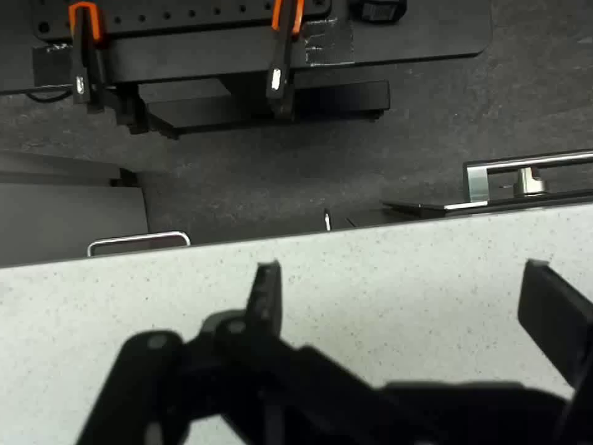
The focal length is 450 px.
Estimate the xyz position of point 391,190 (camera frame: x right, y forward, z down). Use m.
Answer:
(0.258, 1.223, -0.088)

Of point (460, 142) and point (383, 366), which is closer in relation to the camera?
point (383, 366)

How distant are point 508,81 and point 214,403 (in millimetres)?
1282

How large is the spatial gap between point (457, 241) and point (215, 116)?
96.5cm

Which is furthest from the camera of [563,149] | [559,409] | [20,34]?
[563,149]

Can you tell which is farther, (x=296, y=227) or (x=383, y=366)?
(x=296, y=227)

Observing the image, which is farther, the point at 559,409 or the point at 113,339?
the point at 113,339

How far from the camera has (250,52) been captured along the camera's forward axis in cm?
48.4

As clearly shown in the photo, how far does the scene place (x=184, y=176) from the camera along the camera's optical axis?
1.26 metres

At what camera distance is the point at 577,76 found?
3.818ft

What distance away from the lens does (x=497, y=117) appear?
1.19 m

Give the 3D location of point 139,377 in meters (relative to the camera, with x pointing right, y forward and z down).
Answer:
(-0.033, 0.097, 0.033)

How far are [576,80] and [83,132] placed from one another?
4.375 feet

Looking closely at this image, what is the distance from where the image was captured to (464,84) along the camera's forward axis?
1190mm

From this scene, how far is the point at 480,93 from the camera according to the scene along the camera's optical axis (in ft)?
3.90

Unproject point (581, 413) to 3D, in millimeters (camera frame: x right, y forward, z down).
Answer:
(49, 76, 33)

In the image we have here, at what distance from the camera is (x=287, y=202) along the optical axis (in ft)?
4.09

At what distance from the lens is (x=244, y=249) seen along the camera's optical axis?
0.34 m

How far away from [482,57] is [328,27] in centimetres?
87.0

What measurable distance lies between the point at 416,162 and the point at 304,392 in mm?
1189

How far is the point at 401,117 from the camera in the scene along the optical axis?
121.1cm

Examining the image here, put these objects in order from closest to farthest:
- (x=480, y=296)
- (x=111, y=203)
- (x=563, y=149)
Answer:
(x=480, y=296), (x=111, y=203), (x=563, y=149)

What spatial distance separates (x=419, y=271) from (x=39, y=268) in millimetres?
288
